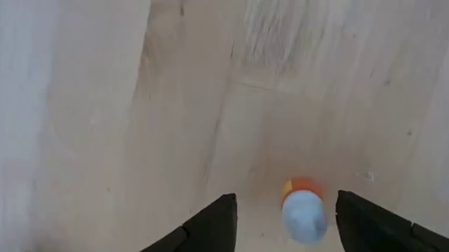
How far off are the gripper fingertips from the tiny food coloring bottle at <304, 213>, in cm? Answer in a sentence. It's 2 cm.
